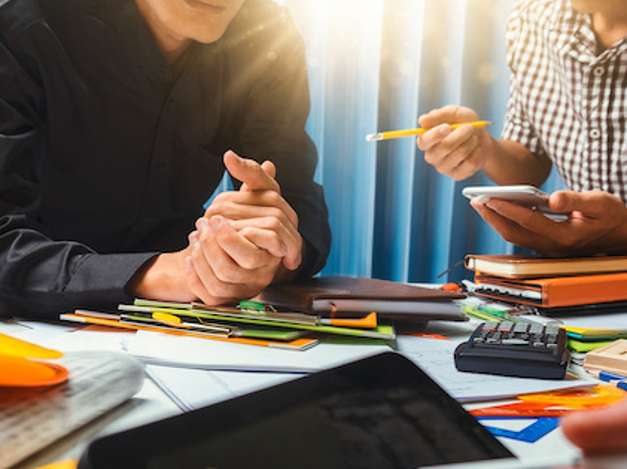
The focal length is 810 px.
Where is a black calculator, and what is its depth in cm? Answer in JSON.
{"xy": [516, 350], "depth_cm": 73.6}
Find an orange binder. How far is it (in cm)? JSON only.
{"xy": [594, 288], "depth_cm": 93.7}
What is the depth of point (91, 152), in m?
1.21
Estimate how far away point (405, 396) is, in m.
0.53
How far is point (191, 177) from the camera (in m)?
1.33
